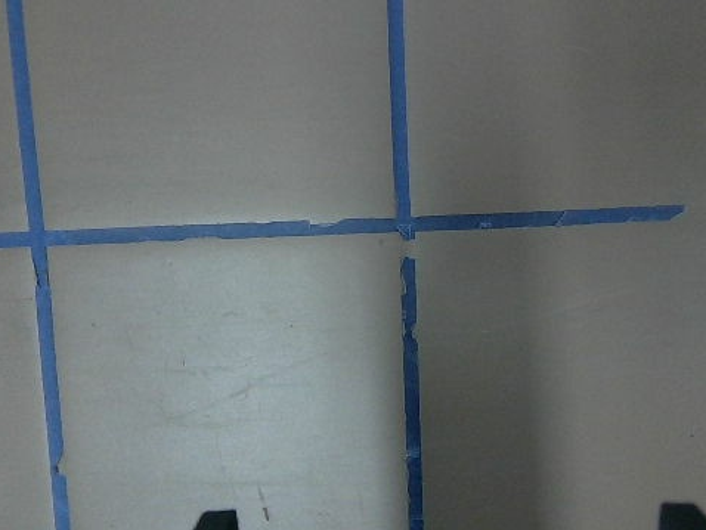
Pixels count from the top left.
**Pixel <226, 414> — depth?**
47.1 centimetres

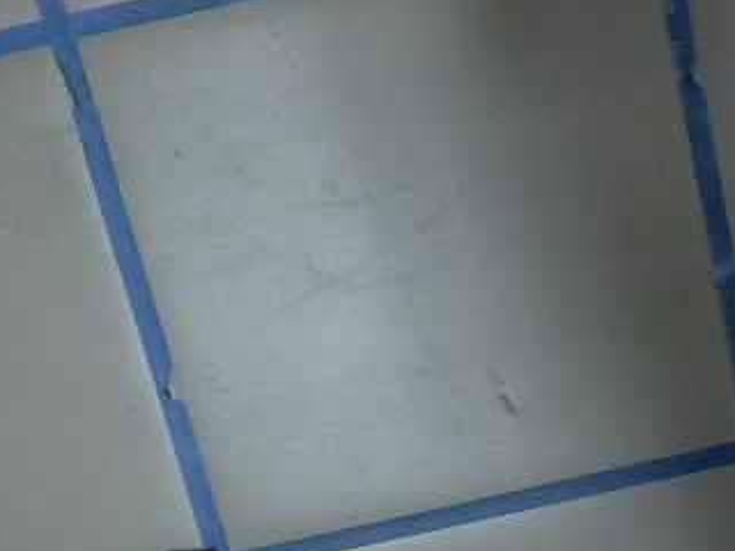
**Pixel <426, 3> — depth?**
41.8 centimetres

